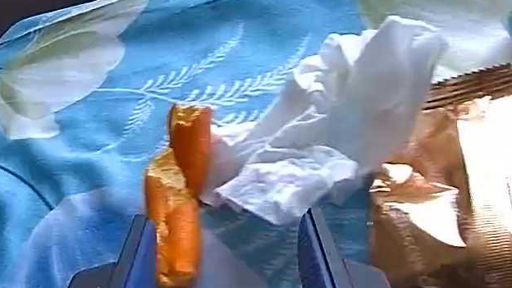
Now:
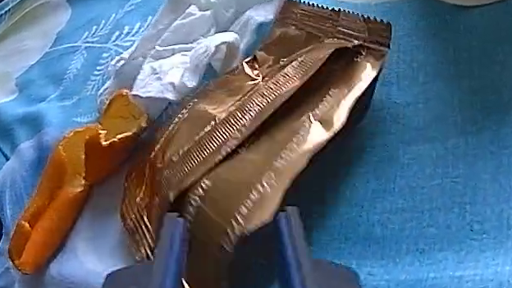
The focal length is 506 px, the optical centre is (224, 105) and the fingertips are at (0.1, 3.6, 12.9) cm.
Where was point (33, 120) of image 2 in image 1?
[86, 170]
